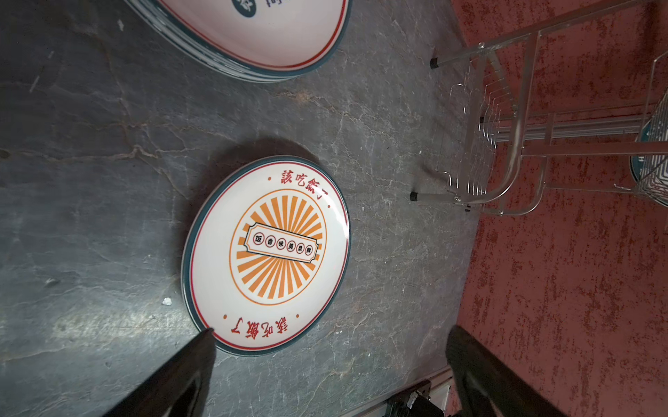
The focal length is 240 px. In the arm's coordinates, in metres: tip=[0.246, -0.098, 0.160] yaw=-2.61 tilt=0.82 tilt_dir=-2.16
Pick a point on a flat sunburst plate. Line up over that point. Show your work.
Flat sunburst plate: pixel (267, 253)
Going straight down, the gripper lands at: (215, 253)
Offset right in the image ≈ 0.048 m
Offset up in the image ≈ -0.012 m
Image right, in the arm's axes = (cos(yaw), sin(yaw)) = (cos(-2.61), sin(-2.61)) = (-0.862, -0.507)
Image up, in the arm's axes = (-sin(yaw), cos(yaw)) = (0.507, -0.862)
Move = offset right × image right + offset up × image up = 0.048 × (-0.862, -0.507) + (-0.012) × (0.507, -0.862) = (-0.047, -0.014) m
New position = tip + move = (0.246, -0.098) + (-0.047, -0.014) = (0.199, -0.112) m
Length of the move = √((-0.047)² + (-0.014)²) = 0.049 m
Lined up already (within 0.02 m)? 0.049 ≥ 0.02, so no
